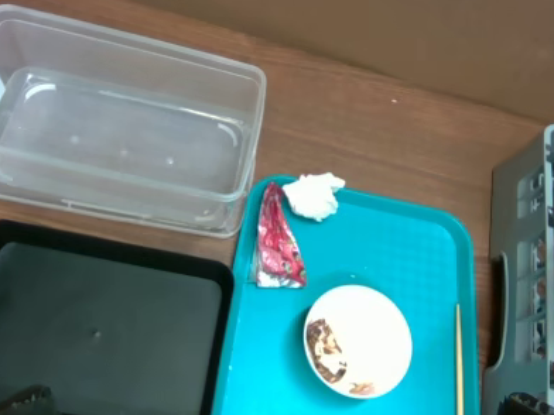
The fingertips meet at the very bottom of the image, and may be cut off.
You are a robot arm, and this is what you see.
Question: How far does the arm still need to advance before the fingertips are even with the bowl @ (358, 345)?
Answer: 34.4 cm in the pointing direction.

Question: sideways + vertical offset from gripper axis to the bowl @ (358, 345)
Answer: Shift 8.8 cm right and 25.2 cm down.

